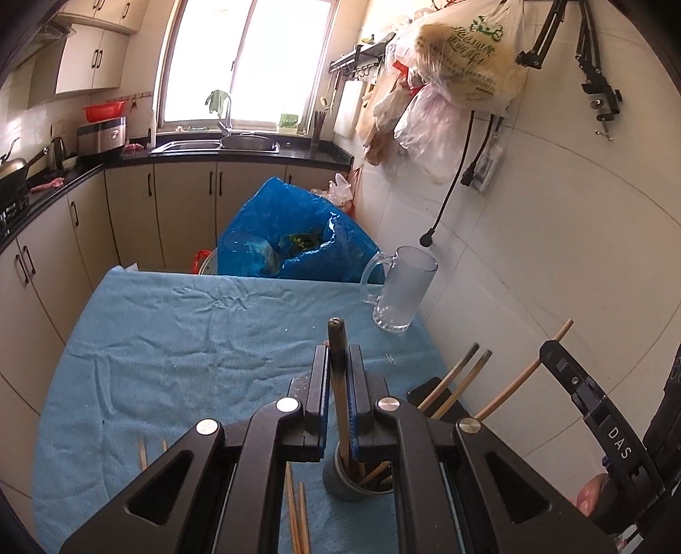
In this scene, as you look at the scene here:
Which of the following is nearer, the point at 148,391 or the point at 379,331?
the point at 148,391

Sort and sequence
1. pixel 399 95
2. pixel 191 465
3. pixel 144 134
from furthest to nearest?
pixel 144 134 > pixel 399 95 > pixel 191 465

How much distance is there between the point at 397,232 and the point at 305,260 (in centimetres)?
40.3

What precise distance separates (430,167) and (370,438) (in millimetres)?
634

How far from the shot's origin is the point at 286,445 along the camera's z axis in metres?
0.065

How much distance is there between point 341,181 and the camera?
1124 mm

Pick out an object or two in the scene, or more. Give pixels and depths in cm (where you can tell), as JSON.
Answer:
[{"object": "clear glass mug", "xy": [404, 293]}, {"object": "blue plastic bag", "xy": [290, 229], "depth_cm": 77.4}]

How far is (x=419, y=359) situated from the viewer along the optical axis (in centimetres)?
45.3

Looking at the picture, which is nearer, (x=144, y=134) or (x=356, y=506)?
(x=356, y=506)

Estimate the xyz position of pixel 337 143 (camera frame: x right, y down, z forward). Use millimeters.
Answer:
(-5, -923, 1535)

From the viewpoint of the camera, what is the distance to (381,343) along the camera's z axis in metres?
0.468

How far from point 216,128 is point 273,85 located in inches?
20.06

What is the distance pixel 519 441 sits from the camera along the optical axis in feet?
1.152

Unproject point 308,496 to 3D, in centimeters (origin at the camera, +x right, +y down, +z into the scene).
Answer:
(-3.5, 25.1, 23.5)

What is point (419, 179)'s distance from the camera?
731 millimetres

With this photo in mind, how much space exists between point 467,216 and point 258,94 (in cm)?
170.9

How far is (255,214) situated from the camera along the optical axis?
676mm

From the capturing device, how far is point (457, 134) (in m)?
0.509
